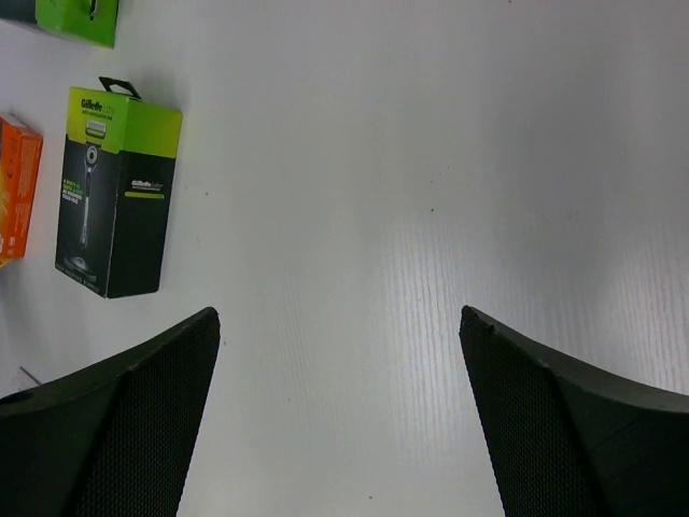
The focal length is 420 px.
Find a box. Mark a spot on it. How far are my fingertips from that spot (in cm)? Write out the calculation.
Where the fingertips would meet: at (337, 318), depth: about 14.9 cm
Box: at (123, 139), depth: about 35.6 cm
Ahead = object depth - fingertip depth = 35.6 - 14.9 = 20.7 cm
Right of the fingertips: about -18.5 cm
Down from the fingertips: about -12.3 cm
Total distance = sqrt(ahead^2 + right^2 + down^2) = sqrt(20.7^2 + (-18.5)^2 + (-12.3)^2) = 30.4 cm
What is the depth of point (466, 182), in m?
0.262
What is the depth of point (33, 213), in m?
0.559
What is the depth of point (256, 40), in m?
0.340
